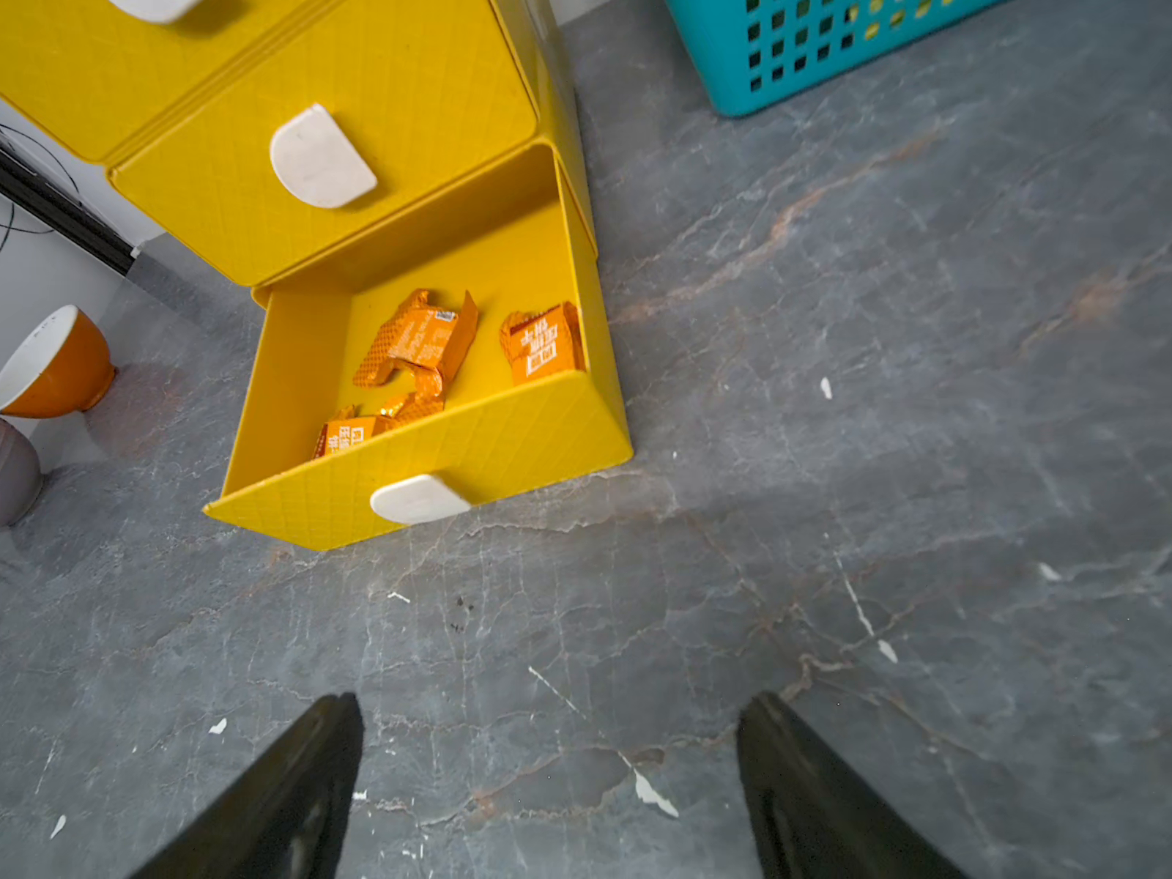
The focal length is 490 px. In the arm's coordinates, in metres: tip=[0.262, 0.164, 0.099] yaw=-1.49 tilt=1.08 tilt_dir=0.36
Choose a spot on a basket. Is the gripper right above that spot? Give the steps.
Basket: at (764, 47)
Where the gripper would land: (672, 737)
Error right in the picture: about 0.089 m
Error up in the picture: about 0.270 m
Picture right, in the arm's axes = (cos(yaw), sin(yaw)) = (cos(-1.49), sin(-1.49)) = (0.081, -0.997)
Picture up, in the arm's axes = (-sin(yaw), cos(yaw)) = (0.997, 0.081)
Move = error right * picture right + error up * picture up = 0.089 * (0.081, -0.997) + 0.270 * (0.997, 0.081) = (0.276, -0.067) m
New position = tip + move = (0.262, 0.164) + (0.276, -0.067) = (0.538, 0.097) m
Distance to move = sqrt(0.276^2 + (-0.067)^2) = 0.284 m
Lined up (within 0.02 m)? 0.284 >= 0.02, so no
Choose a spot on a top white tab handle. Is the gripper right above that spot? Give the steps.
Top white tab handle: at (320, 166)
Where the gripper would land: (672, 737)
Error right in the picture: about -0.096 m
Error up in the picture: about 0.193 m
Picture right, in the arm's axes = (cos(yaw), sin(yaw)) = (cos(-1.49), sin(-1.49)) = (0.081, -0.997)
Picture up, in the arm's axes = (-sin(yaw), cos(yaw)) = (0.997, 0.081)
Move = error right * picture right + error up * picture up = -0.096 * (0.081, -0.997) + 0.193 * (0.997, 0.081) = (0.185, 0.111) m
New position = tip + move = (0.262, 0.164) + (0.185, 0.111) = (0.447, 0.275) m
Distance to move = sqrt(0.185^2 + 0.111^2) = 0.216 m
Lined up (within 0.02 m)? 0.216 >= 0.02, so no
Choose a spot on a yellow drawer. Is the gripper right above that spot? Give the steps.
Yellow drawer: at (90, 68)
Where the gripper would land: (672, 737)
Error right in the picture: about -0.148 m
Error up in the picture: about 0.199 m
Picture right, in the arm's axes = (cos(yaw), sin(yaw)) = (cos(-1.49), sin(-1.49)) = (0.081, -0.997)
Picture up, in the arm's axes = (-sin(yaw), cos(yaw)) = (0.997, 0.081)
Move = error right * picture right + error up * picture up = -0.148 * (0.081, -0.997) + 0.199 * (0.997, 0.081) = (0.186, 0.164) m
New position = tip + move = (0.262, 0.164) + (0.186, 0.164) = (0.448, 0.328) m
Distance to move = sqrt(0.186^2 + 0.164^2) = 0.248 m
Lined up (within 0.02 m)? 0.248 >= 0.02, so no
